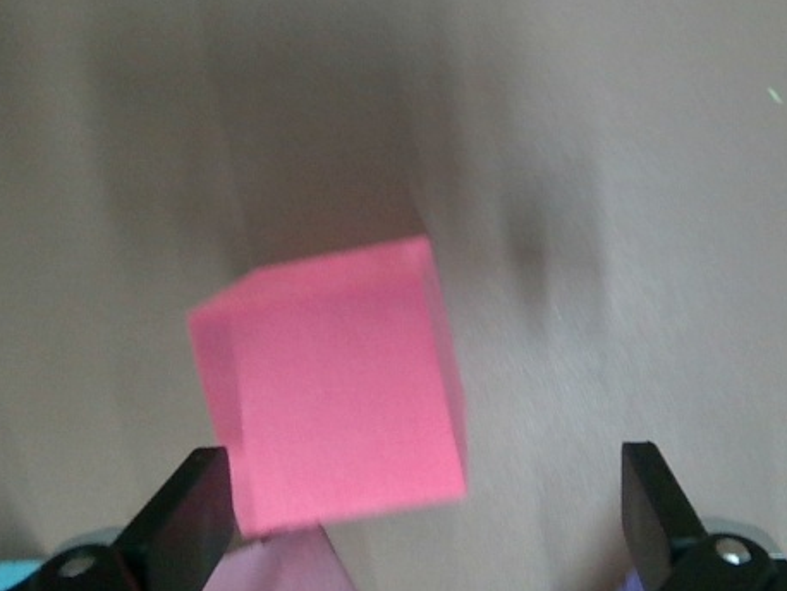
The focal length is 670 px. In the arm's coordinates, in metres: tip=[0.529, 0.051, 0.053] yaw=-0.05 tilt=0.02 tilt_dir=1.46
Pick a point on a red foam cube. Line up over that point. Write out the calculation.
Red foam cube: pixel (337, 390)
Where the gripper would land: (428, 448)
Error right in the picture ≈ -0.022 m
Error up in the picture ≈ 0.015 m
Picture right, in the arm's axes = (cos(yaw), sin(yaw)) = (cos(-0.05), sin(-0.05)) = (0.999, -0.050)
Picture up, in the arm's axes = (-sin(yaw), cos(yaw)) = (0.050, 0.999)
Move = error right * picture right + error up * picture up = -0.022 * (0.999, -0.050) + 0.015 * (0.050, 0.999) = (-0.021, 0.016) m
New position = tip + move = (0.529, 0.051) + (-0.021, 0.016) = (0.508, 0.067) m
Length of the move = sqrt((-0.021)^2 + 0.016^2) = 0.026 m
Already lined up (within 0.02 m)? 0.026 >= 0.02, so no
